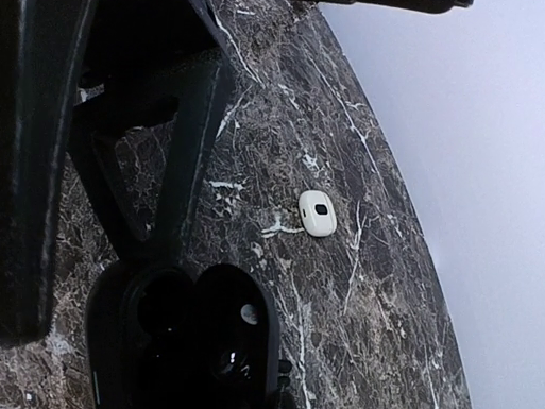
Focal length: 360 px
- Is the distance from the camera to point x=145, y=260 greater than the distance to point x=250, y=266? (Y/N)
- N
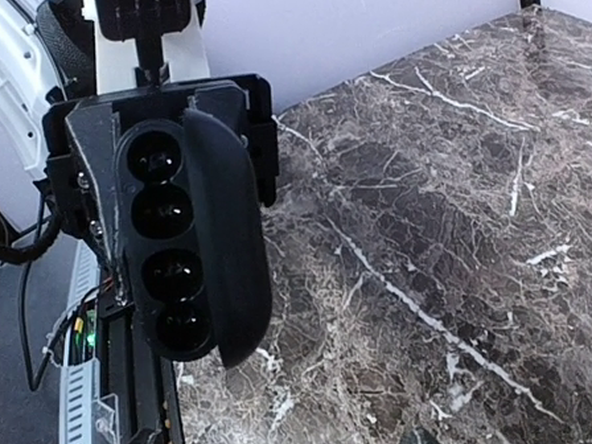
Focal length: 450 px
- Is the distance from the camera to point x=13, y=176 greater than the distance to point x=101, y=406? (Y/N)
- Y
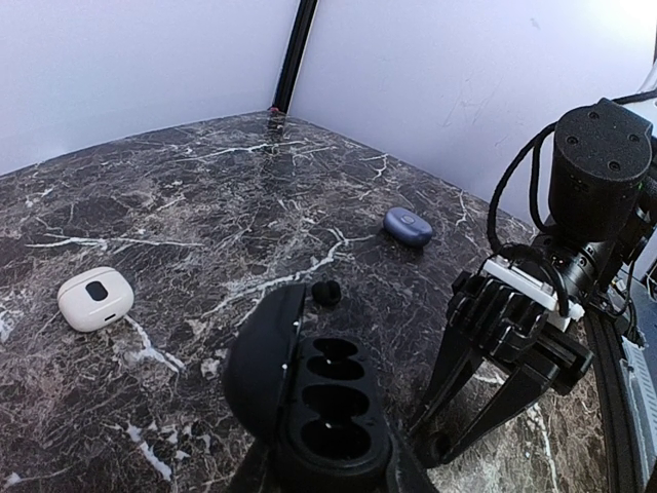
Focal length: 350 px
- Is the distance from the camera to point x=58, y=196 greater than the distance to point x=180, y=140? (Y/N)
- N
